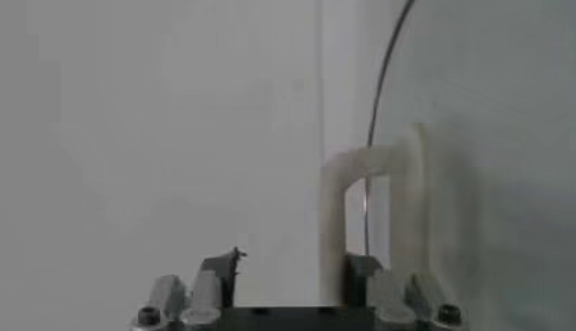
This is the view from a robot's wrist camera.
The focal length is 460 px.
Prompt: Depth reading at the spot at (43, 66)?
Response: Approx. 47.3 cm.

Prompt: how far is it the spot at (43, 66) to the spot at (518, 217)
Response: Approx. 47.6 cm.

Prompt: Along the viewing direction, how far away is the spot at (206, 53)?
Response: Approx. 51.6 cm.

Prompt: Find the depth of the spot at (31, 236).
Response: Approx. 47.4 cm.

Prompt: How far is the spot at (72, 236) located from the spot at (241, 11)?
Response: Approx. 31.6 cm.

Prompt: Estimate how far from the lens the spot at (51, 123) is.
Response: Approx. 47.5 cm.

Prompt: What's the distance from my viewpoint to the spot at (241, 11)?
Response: Approx. 52.2 cm.

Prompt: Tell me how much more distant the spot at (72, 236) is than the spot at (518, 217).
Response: Approx. 31.0 cm.

